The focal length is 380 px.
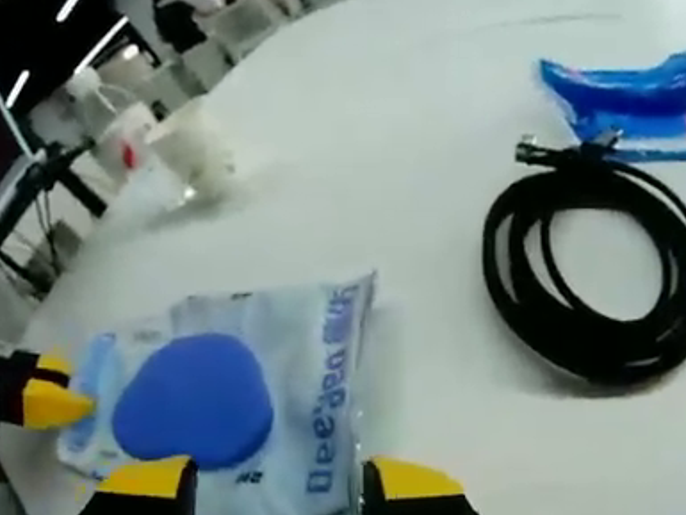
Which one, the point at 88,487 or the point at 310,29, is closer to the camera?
the point at 88,487

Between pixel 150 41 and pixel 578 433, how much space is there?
471.6cm

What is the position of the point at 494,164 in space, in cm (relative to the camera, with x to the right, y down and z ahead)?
(8.9, -5.3, 20.2)

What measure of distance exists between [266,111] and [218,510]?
1.412ft

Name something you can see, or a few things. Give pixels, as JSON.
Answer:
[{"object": "cable", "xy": [596, 271]}]

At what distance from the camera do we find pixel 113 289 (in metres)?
0.316

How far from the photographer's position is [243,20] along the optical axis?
2.288 meters

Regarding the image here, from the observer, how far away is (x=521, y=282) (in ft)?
0.453

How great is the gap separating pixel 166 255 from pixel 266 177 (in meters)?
0.111

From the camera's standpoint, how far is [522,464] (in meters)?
0.102

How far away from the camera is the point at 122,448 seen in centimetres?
15.6

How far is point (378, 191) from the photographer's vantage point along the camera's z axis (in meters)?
0.231

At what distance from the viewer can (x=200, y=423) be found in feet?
0.482

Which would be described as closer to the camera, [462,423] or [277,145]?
[462,423]

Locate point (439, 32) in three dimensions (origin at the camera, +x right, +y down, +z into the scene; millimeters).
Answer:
(127, -268, 388)

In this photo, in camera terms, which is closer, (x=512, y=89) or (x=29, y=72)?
(x=512, y=89)

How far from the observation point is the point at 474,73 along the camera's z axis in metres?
0.284

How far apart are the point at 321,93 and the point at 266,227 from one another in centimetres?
21.4
